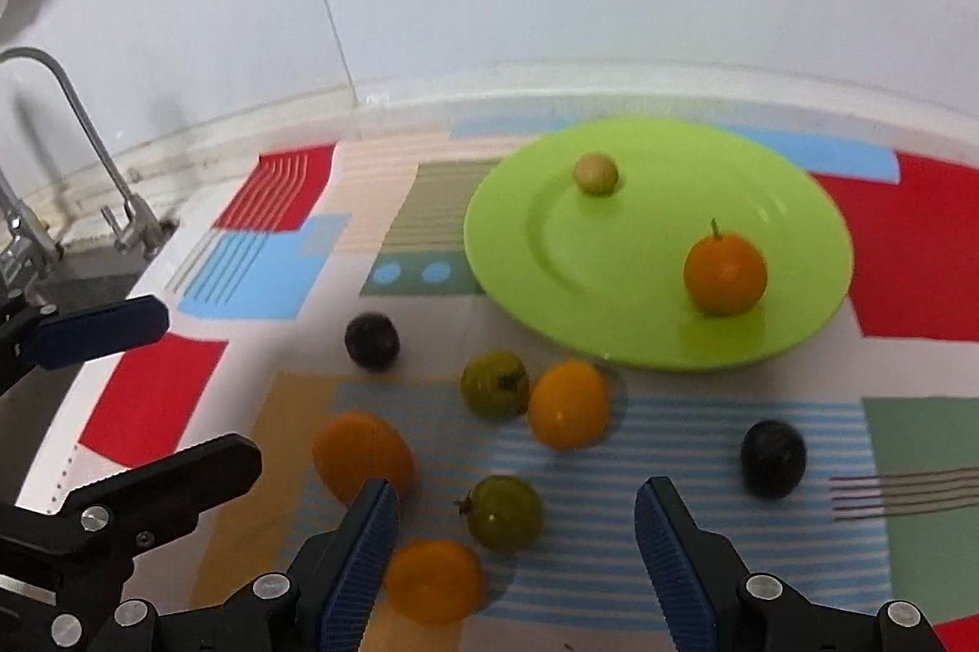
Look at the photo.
If a laser dot intended for the small green fruit at (x=506, y=518) fell on the sink faucet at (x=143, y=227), would the dot be off to the left or right of where it should be?
A) right B) left
B
Would it be a mistake to say the sink faucet is farther from the camera than the orange at (x=354, y=447)?
A) yes B) no
B
Assuming x increases rightward, does the sink faucet have a larger x-coordinate than the image's centre pixel?
A) no B) yes
A
For someone opposite the camera, to bring the small green fruit at (x=506, y=518) closer to the orange at (x=354, y=447), should I say move it to your left or right?
A) left B) right
B
